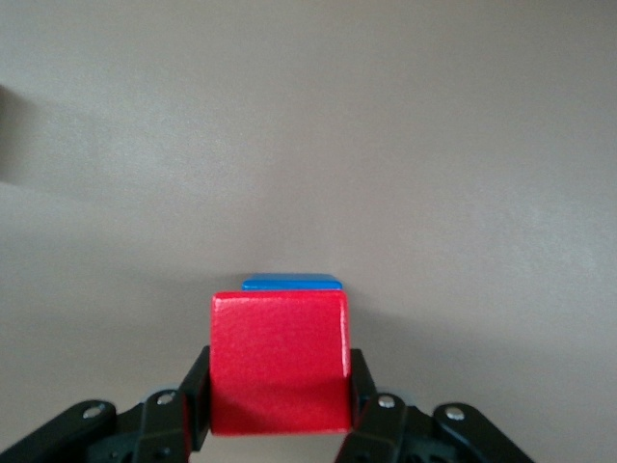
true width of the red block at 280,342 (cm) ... 5.2
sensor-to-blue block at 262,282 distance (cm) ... 19.6
